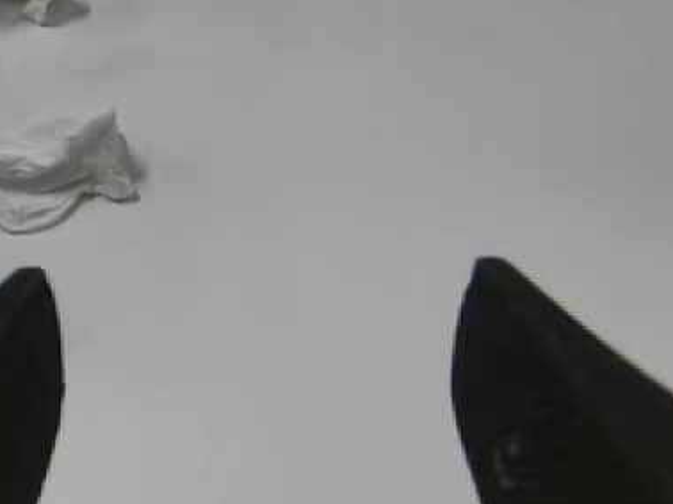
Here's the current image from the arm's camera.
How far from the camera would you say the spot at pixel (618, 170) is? The spot at pixel (618, 170) appears at a camera distance of 411 mm.
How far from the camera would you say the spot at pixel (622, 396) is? The spot at pixel (622, 396) appears at a camera distance of 89 mm.
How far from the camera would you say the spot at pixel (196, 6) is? The spot at pixel (196, 6) appears at a camera distance of 452 mm.
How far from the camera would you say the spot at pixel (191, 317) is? The spot at pixel (191, 317) appears at a camera distance of 357 mm.
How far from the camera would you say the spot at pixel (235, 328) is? The spot at pixel (235, 328) appears at a camera distance of 357 mm.
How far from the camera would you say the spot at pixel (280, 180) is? The spot at pixel (280, 180) appears at a camera distance of 396 mm.
